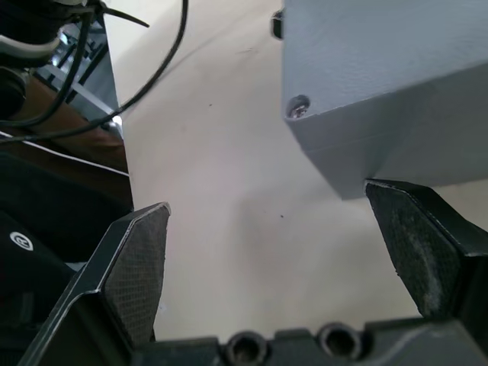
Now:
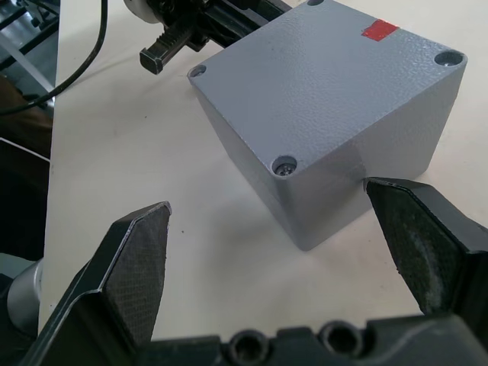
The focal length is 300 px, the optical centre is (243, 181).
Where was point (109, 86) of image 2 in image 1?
[173, 90]
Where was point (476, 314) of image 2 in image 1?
on the gripper
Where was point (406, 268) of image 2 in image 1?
on the gripper
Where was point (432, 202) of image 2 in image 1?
on the gripper
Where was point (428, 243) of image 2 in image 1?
on the gripper
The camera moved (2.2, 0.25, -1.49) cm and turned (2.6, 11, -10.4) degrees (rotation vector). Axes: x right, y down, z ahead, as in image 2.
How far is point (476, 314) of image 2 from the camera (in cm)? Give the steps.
Match in image 1: it moves with the camera, so can't triangulate
Depth ≈ 6.0 cm
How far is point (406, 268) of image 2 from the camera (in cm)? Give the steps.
Match in image 1: it moves with the camera, so can't triangulate
Depth ≈ 8.1 cm
